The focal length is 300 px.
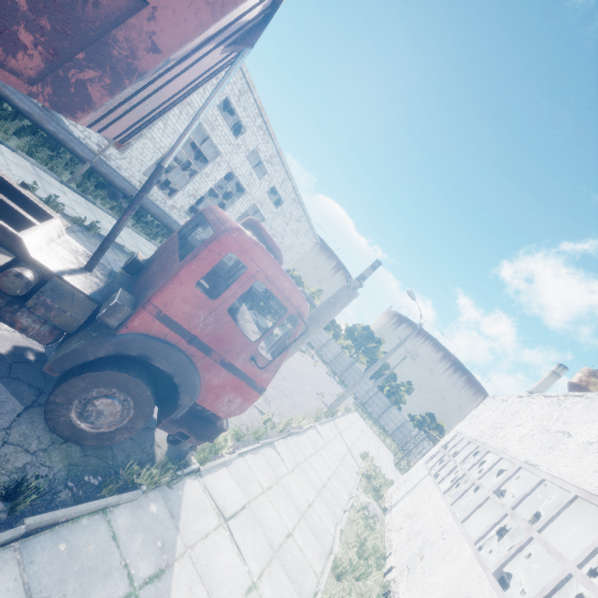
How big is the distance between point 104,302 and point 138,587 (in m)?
3.50

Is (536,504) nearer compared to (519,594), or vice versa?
(519,594)

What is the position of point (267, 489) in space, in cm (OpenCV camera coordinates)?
(-76, 462, 726)

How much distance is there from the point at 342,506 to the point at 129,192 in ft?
56.2

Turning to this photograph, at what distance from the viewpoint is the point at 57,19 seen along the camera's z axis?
2.47m

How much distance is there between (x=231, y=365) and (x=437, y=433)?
166 feet

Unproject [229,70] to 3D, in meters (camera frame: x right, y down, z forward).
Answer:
(-0.98, -3.22, 4.21)

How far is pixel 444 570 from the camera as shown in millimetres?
6902

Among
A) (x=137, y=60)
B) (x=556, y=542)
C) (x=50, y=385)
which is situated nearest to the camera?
(x=137, y=60)

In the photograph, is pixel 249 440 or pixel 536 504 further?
pixel 536 504

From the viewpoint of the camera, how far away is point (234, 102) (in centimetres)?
2033

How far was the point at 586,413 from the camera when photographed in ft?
25.5

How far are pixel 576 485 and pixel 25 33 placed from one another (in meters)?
10.3

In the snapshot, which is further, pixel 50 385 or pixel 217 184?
pixel 217 184

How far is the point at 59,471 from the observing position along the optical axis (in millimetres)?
3721

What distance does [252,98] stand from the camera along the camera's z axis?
2098 centimetres

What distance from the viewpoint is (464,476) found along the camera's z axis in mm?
10672

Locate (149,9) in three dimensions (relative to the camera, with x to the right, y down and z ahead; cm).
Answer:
(-131, -254, 262)

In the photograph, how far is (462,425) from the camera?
629 inches

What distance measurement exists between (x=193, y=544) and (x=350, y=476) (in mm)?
11017

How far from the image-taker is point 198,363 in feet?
13.8

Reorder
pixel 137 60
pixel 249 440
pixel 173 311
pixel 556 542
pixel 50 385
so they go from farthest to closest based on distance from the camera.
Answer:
pixel 556 542, pixel 249 440, pixel 50 385, pixel 173 311, pixel 137 60

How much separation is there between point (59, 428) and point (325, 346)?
50283 millimetres
